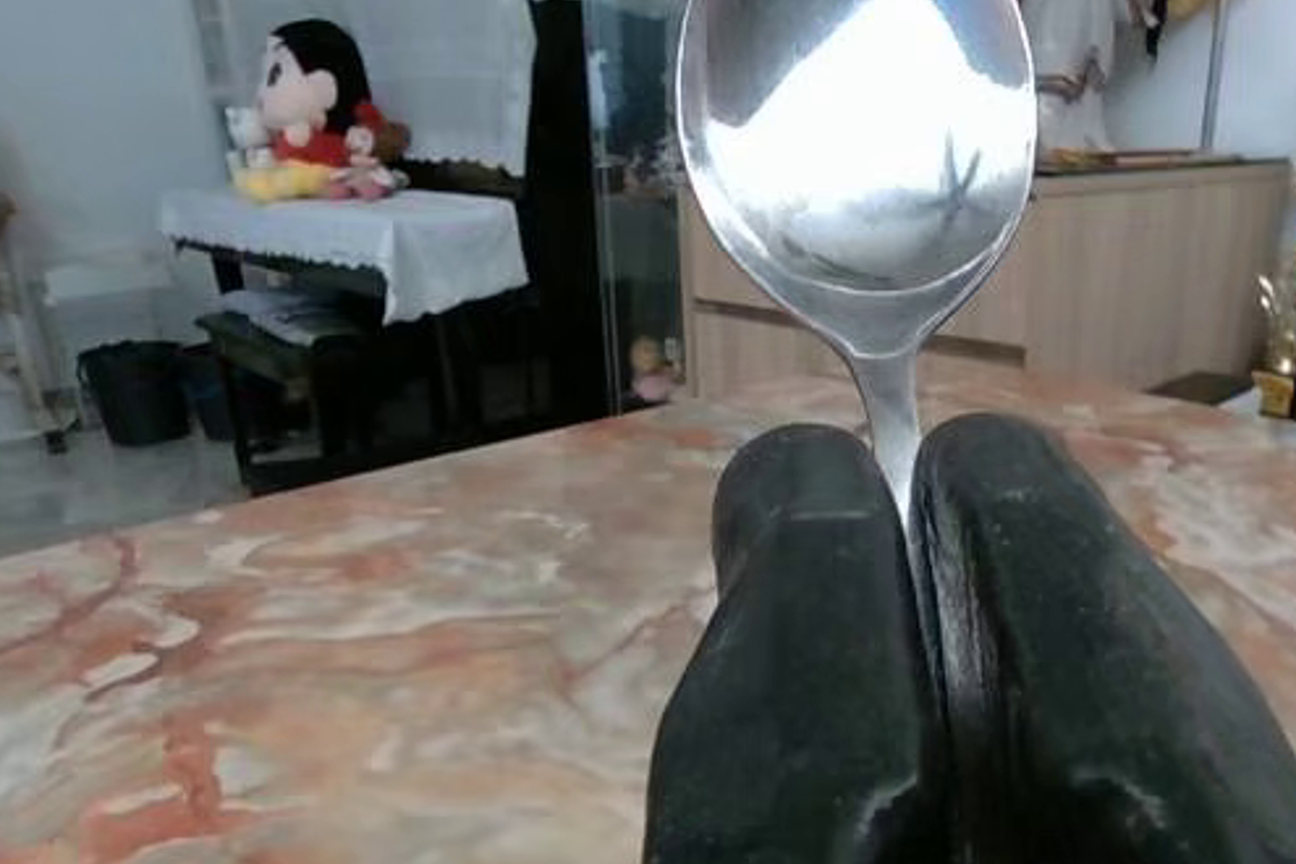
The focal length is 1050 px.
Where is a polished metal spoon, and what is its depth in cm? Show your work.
Position in the image: (857, 79)
Edge pixels: (702, 204), (1025, 204)
Size in pixels = 1025 - 702 = 323 px
Physical size: about 3.5 cm
Depth = focal length * physical size / size in pixels = 1050 * 3.5 / 323 = 11.4 cm
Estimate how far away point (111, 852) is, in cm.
34.3
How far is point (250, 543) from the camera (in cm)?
60.5
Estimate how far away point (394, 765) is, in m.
0.389
